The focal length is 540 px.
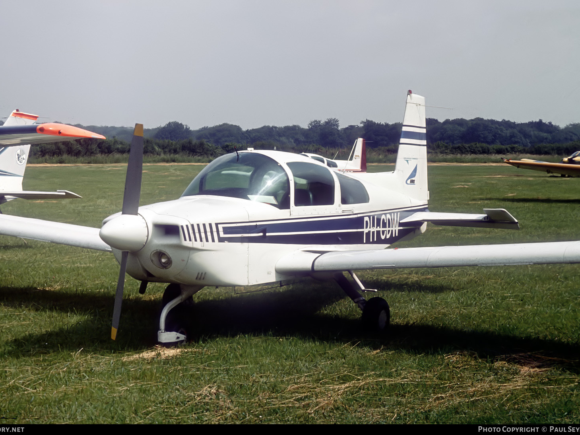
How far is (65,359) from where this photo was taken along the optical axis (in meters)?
4.84

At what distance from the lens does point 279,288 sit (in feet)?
26.8

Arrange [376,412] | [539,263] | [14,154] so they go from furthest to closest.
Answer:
[14,154] → [539,263] → [376,412]

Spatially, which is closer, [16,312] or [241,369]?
[241,369]

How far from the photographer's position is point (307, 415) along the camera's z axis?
12.5ft

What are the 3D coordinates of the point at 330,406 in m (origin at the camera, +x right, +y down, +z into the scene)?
(0.30, 1.38, 3.93)

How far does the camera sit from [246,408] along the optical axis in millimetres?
3886

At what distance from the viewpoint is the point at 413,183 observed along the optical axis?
8.48m

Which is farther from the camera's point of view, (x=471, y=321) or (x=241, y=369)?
(x=471, y=321)

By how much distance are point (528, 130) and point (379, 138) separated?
33722mm

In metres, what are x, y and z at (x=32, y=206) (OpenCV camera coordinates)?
(-9.53, -0.39, 19.81)

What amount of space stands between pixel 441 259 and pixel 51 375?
355cm

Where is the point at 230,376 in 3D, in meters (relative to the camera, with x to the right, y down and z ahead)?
(-0.50, 1.32, 4.48)

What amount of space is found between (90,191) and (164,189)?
3522mm

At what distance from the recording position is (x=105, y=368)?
4641 mm

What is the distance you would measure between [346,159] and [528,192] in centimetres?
1102

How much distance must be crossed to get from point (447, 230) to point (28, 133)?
10405mm

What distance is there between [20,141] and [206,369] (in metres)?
3.32

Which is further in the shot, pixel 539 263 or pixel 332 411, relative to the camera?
pixel 539 263

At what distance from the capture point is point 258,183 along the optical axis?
5645 millimetres

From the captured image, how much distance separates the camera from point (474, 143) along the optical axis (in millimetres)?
61400

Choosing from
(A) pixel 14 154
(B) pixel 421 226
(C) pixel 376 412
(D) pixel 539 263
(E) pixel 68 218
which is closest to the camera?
(C) pixel 376 412

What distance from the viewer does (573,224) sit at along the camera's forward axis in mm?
13635
